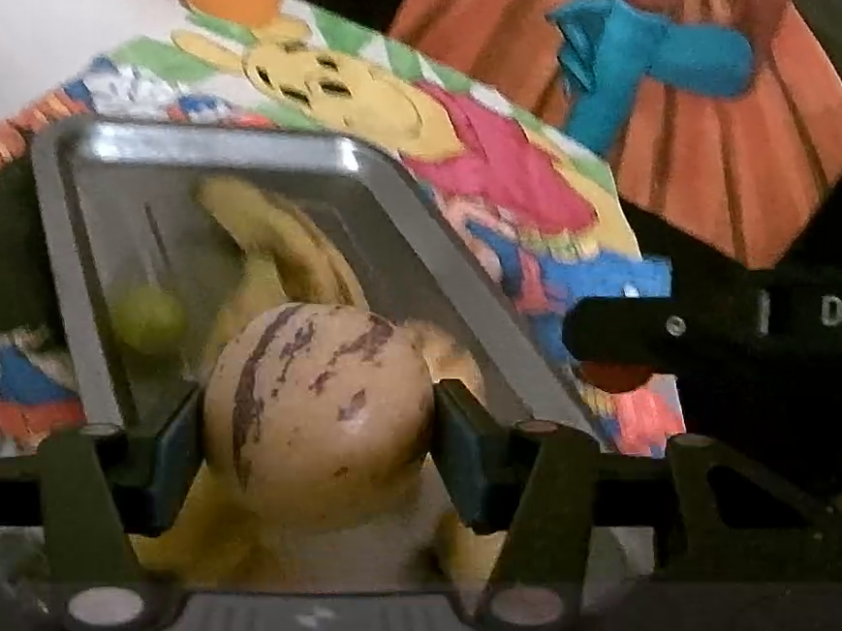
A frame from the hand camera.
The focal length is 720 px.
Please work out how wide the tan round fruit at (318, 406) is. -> 4.3 centimeters
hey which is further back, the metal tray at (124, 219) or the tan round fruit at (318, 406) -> the metal tray
